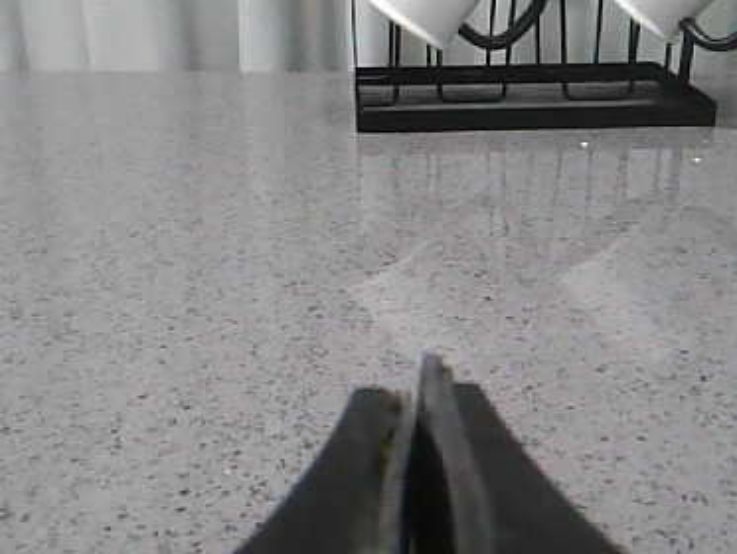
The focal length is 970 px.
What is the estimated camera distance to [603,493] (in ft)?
0.86

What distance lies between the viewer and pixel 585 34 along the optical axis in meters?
0.72

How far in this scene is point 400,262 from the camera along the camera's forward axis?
409 mm

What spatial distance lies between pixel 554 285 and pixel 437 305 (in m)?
0.05

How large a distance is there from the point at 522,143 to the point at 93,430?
34.3cm

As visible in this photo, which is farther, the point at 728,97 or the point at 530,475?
the point at 728,97

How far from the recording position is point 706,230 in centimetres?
43.4

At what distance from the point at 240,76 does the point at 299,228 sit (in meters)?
0.34

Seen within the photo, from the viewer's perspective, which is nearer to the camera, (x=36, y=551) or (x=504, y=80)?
(x=36, y=551)

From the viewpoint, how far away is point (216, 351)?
1.118 feet

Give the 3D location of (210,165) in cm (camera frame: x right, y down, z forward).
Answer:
(-8.8, -6.2, 54.0)

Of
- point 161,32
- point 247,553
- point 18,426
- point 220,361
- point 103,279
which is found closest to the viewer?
point 247,553

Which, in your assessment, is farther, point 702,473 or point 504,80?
point 504,80

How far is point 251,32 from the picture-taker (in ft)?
2.46

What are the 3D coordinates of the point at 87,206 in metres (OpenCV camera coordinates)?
(-0.138, -0.035, 0.484)

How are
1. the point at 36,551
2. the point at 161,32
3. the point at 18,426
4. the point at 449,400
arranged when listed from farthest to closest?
the point at 161,32, the point at 18,426, the point at 36,551, the point at 449,400

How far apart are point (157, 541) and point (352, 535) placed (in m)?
0.18

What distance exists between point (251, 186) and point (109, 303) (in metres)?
0.14

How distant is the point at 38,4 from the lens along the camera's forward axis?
762mm

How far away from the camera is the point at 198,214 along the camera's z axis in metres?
0.47

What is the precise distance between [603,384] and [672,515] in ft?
0.21

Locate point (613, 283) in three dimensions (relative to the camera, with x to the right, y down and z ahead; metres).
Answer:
(0.098, 0.003, 0.383)

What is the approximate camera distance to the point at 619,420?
0.964 ft
